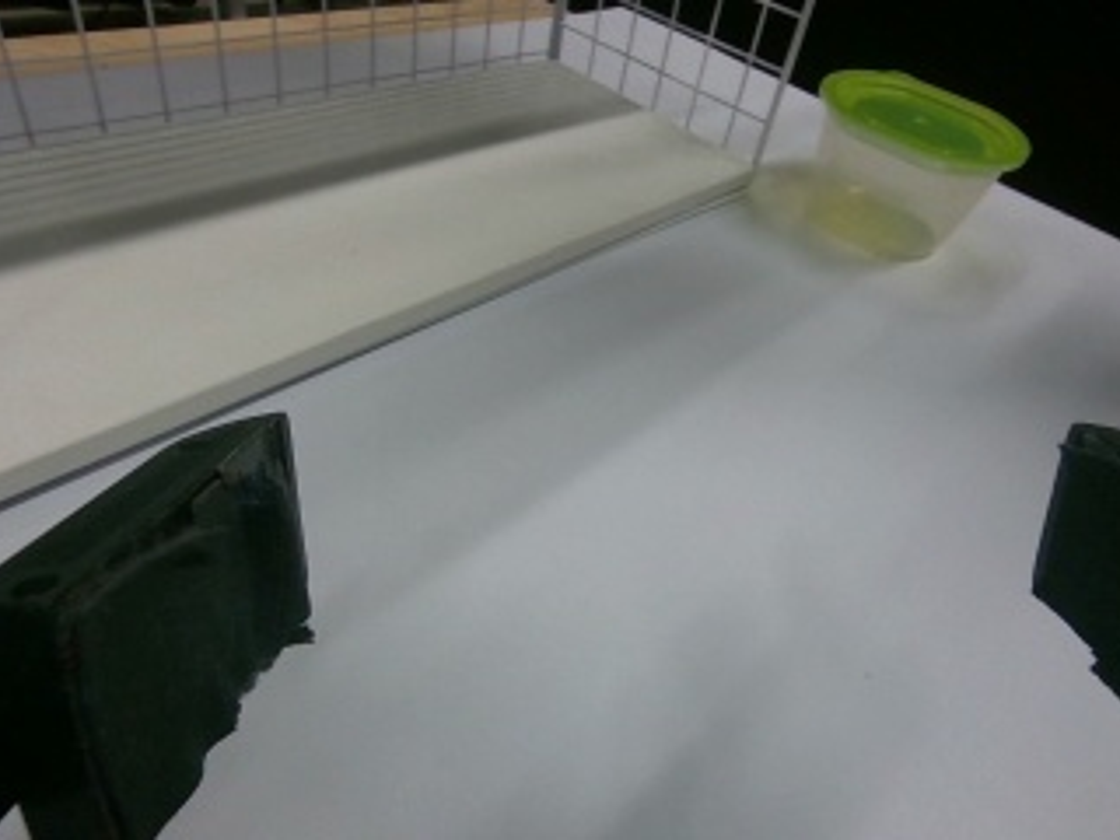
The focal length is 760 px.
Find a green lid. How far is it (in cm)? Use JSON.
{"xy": [904, 113], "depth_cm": 37.6}
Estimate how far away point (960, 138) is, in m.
0.366
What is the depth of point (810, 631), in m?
0.211
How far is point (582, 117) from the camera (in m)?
0.405
